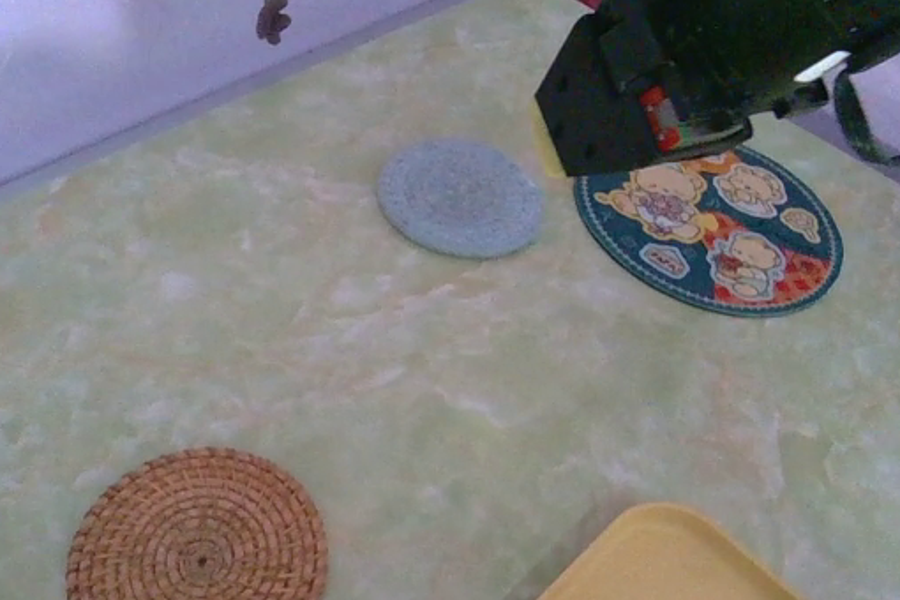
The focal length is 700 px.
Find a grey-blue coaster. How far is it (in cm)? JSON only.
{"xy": [457, 195], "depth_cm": 44.2}
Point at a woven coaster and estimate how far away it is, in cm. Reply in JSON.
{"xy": [727, 233], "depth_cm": 45.7}
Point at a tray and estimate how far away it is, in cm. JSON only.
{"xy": [664, 592], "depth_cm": 31.0}
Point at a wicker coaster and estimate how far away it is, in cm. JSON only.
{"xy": [198, 556], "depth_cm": 29.6}
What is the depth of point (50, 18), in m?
0.393
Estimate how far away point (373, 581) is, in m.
0.302
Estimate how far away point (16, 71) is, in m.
0.398
